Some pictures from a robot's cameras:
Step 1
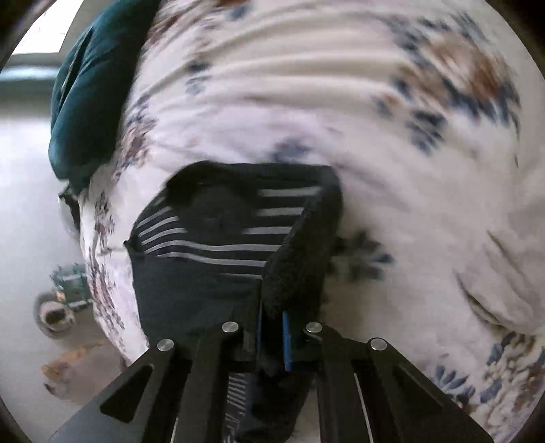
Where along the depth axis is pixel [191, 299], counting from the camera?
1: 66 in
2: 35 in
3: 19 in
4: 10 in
4
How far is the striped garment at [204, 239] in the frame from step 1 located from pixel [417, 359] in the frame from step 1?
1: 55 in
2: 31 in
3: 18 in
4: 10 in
4
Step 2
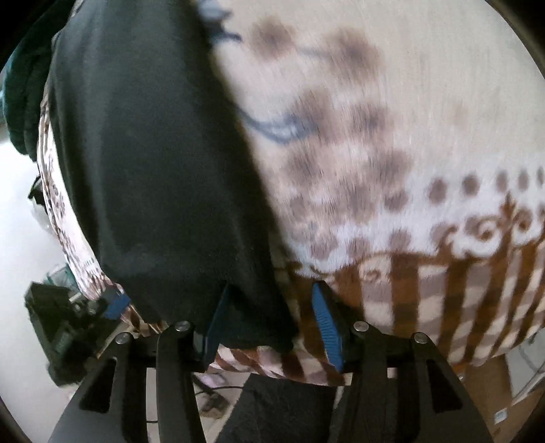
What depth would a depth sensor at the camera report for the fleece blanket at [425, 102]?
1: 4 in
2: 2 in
2
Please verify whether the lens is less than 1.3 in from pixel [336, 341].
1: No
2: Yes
1
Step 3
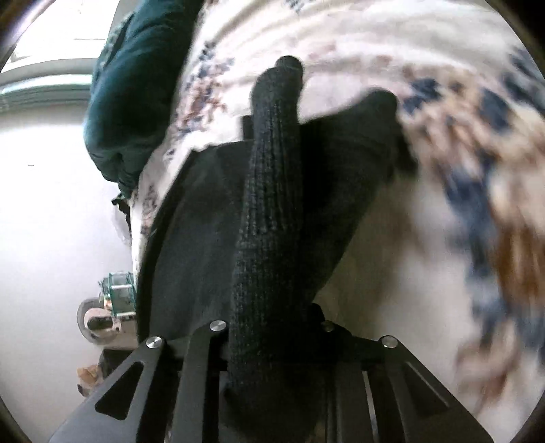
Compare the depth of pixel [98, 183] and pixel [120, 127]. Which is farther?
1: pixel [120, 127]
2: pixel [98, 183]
2
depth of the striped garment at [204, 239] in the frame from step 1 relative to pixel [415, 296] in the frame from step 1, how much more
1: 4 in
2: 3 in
1
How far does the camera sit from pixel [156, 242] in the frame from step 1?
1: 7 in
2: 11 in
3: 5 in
2
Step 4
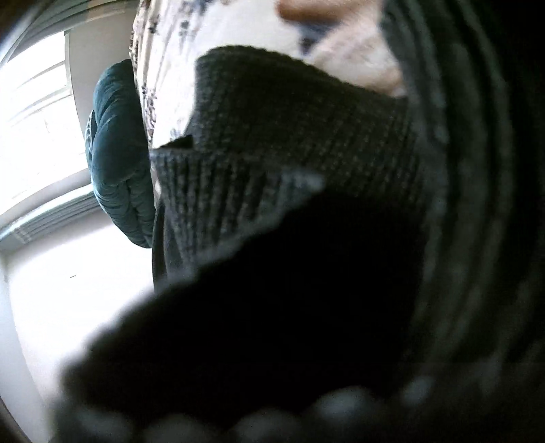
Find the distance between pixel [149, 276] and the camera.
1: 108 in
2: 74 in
2
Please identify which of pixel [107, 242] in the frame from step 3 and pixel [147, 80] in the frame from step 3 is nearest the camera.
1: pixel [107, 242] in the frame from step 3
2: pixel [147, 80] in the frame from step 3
2
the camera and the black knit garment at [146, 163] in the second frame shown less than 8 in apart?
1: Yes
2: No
1
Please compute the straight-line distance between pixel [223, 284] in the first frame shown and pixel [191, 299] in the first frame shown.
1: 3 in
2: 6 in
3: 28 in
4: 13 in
1
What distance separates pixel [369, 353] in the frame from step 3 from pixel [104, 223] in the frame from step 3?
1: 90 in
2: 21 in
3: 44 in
1
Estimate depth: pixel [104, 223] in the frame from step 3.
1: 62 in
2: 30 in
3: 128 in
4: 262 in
1
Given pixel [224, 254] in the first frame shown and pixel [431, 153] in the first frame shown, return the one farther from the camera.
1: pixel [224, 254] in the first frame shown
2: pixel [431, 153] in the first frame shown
1
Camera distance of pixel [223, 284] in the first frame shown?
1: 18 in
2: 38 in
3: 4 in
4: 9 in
4
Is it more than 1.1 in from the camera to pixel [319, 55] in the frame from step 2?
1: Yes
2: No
1
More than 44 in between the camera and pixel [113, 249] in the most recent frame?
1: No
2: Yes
2
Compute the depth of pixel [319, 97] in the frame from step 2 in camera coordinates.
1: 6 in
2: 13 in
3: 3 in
3
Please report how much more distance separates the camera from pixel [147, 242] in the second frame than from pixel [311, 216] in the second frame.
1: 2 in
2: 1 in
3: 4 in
1
